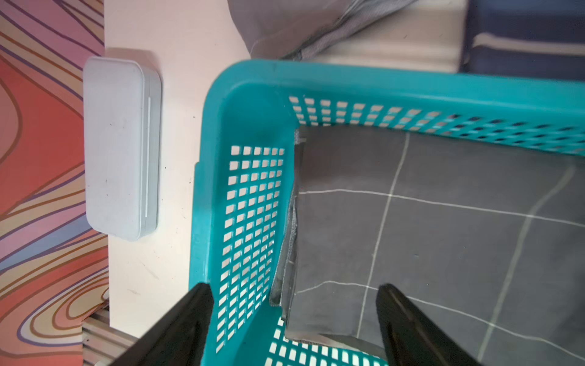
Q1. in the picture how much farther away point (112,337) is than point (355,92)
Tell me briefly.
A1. My estimate is 219 millimeters.

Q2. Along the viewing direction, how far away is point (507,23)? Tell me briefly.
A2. Somewhere near 168 millimeters.

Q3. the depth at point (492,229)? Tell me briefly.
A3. Looks like 154 millimeters.

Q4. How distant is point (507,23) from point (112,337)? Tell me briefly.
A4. Estimated: 612 millimeters.

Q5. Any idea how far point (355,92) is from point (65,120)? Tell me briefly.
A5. About 375 millimeters apart.

